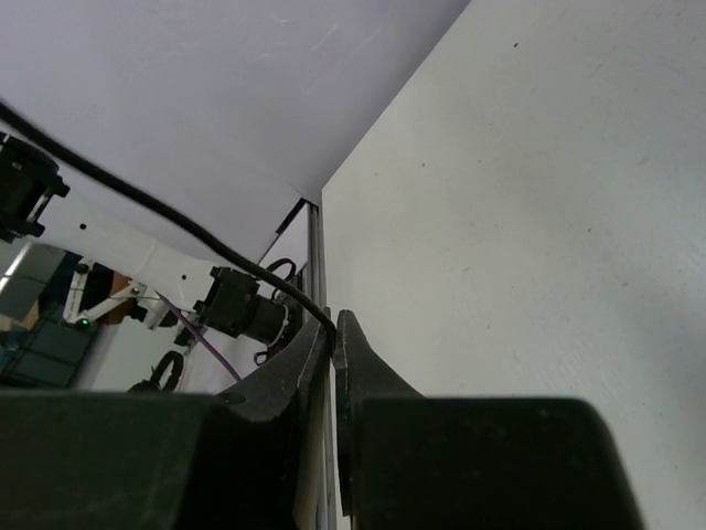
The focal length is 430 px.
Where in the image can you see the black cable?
(166, 215)

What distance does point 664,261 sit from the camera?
0.788 ft

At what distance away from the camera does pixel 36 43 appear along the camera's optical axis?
25.87 inches

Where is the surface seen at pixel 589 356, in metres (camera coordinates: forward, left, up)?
(0.252, -0.139, -0.050)

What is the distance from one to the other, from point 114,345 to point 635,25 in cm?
267.0

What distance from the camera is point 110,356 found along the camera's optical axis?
2.39m

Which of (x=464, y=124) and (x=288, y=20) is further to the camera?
(x=288, y=20)

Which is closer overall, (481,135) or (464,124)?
(481,135)

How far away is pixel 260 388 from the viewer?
0.267ft

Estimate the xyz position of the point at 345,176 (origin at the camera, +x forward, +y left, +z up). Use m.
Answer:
(0.743, 0.013, 0.164)

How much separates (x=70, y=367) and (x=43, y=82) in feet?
7.28

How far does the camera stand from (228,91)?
727 millimetres

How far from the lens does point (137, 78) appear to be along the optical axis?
0.70 metres

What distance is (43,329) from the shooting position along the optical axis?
2390 millimetres

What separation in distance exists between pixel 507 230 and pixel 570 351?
4.92 inches

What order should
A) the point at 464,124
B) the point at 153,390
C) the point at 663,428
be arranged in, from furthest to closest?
the point at 153,390 > the point at 464,124 > the point at 663,428

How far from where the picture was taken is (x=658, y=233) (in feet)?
0.82
